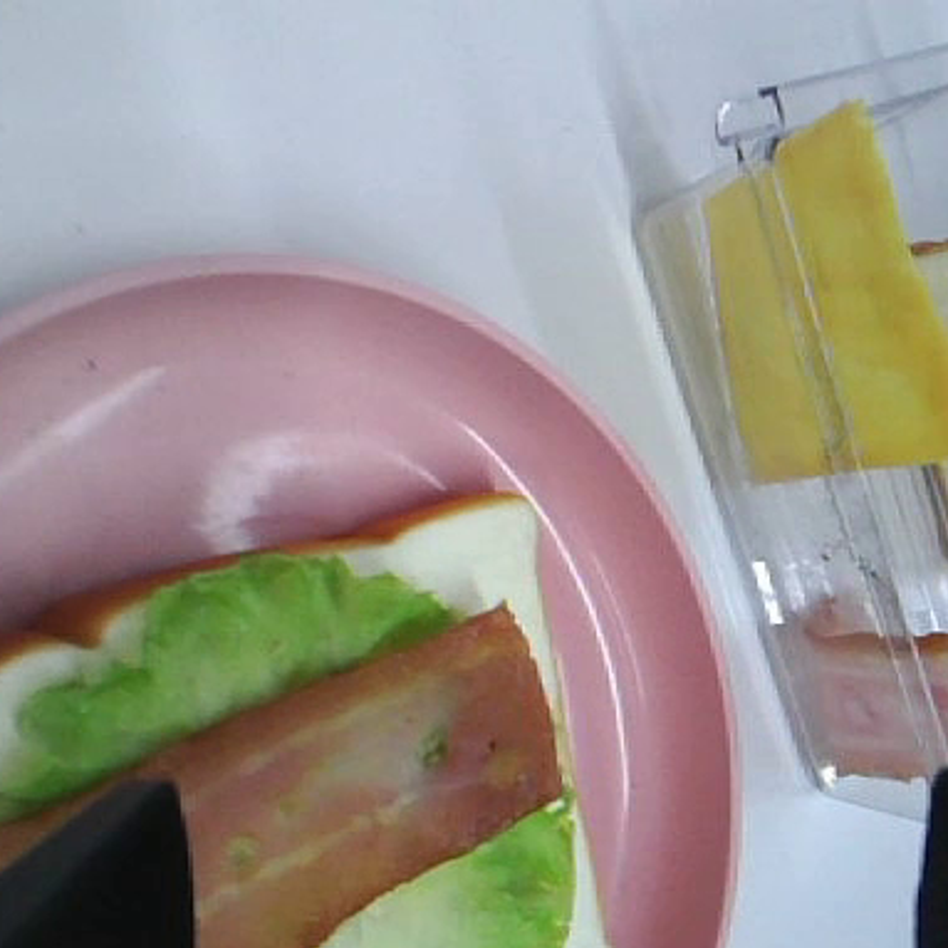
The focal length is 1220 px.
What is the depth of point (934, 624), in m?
0.400
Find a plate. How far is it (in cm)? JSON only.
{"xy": [164, 414], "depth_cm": 22.9}
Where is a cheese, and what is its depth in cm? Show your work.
Position in the image: (867, 389)
Edges: (774, 165), (874, 465)
Apparent span = √((874 - 774)² + (465 - 165)²) = 316 px
Real span ≈ 7.4 cm
Depth = focal length × real span / apparent span = 1220 × 7.4 / 316 = 28.6 cm
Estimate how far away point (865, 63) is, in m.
0.398
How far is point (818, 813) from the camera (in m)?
0.362
